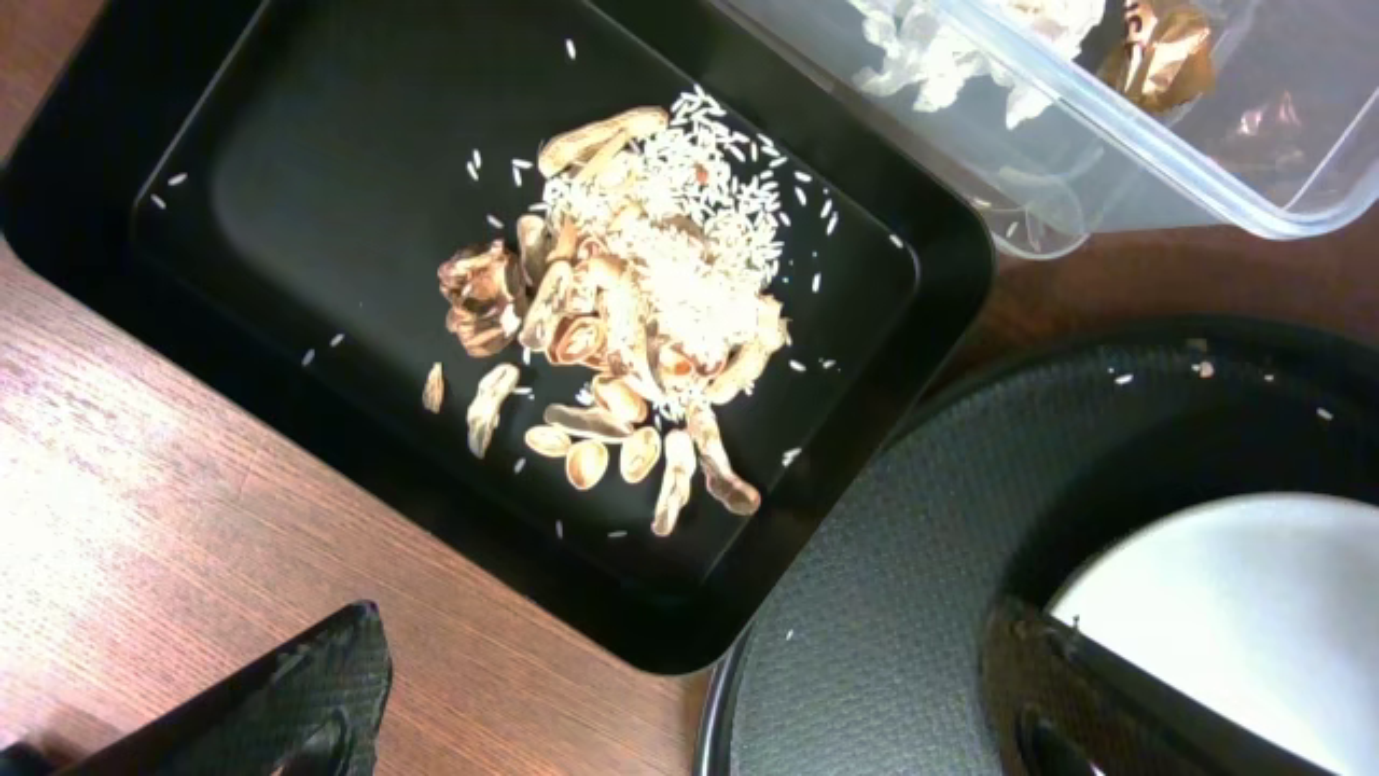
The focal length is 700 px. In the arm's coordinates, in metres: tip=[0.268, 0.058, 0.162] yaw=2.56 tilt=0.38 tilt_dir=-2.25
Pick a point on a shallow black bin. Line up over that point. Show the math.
Shallow black bin: at (317, 104)
Where the gripper would land: (669, 446)
Gap right in the image ≈ -0.128 m
Gap up in the image ≈ 0.123 m
Image right, in the arm's axes = (cos(yaw), sin(yaw)) = (cos(2.56), sin(2.56)) = (-0.836, 0.549)
Image up, in the arm's axes = (-sin(yaw), cos(yaw)) = (-0.549, -0.836)
Move = gap right · image right + gap up · image up = -0.128 · (-0.836, 0.549) + 0.123 · (-0.549, -0.836) = (0.039, -0.173) m
New position = tip + move = (0.268, 0.058) + (0.039, -0.173) = (0.307, -0.115) m
Distance to move = √(0.039² + (-0.173)²) = 0.177 m
Lined up before the move (within 0.02 m)? 0.177 ≥ 0.02, so no
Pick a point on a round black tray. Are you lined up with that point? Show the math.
Round black tray: at (1155, 419)
Where the gripper would land: (669, 446)
Gap right in the image ≈ 0.191 m
Gap up in the image ≈ 0.012 m
Image right, in the arm's axes = (cos(yaw), sin(yaw)) = (cos(2.56), sin(2.56)) = (-0.836, 0.549)
Image up, in the arm's axes = (-sin(yaw), cos(yaw)) = (-0.549, -0.836)
Move = gap right · image right + gap up · image up = 0.191 · (-0.836, 0.549) + 0.012 · (-0.549, -0.836) = (-0.166, 0.095) m
New position = tip + move = (0.268, 0.058) + (-0.166, 0.095) = (0.102, 0.153) m
Distance to move = √((-0.166)² + 0.095²) = 0.191 m
Lined up (within 0.02 m)? 0.191 ≥ 0.02, so no
